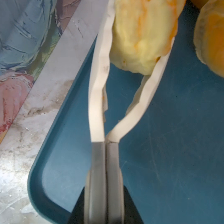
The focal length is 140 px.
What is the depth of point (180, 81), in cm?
15.0
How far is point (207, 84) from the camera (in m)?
0.150
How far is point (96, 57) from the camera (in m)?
0.082
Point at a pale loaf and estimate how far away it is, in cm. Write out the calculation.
Location: (143, 46)
Edges: (112, 27), (176, 33)
Apparent size = sqrt((176 - 112)^2 + (33 - 27)^2) = 64 px
Real size ≈ 3.8 cm
Distance from the camera = focal length * real size / apparent size = 140 * 3.8 / 64 = 8.3 cm
